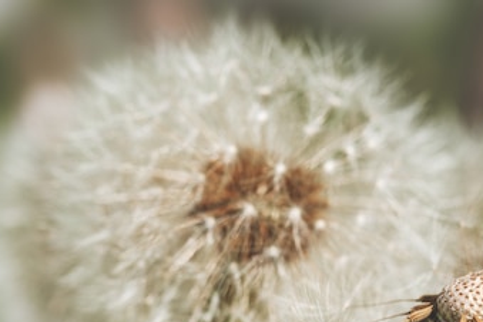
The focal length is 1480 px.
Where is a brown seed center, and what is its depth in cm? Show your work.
Pixel: (261, 205)
Edges: (203, 194), (322, 217)
Size in pixels = sqrt((322 - 203)^2 + (217 - 194)^2) = 121 px
True size: about 1.3 cm
Distance from the camera = focal length * true size / size in pixels = 1480 * 1.3 / 121 = 15.9 cm
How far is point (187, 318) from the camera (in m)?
0.16
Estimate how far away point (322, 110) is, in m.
0.17
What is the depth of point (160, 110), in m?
0.17
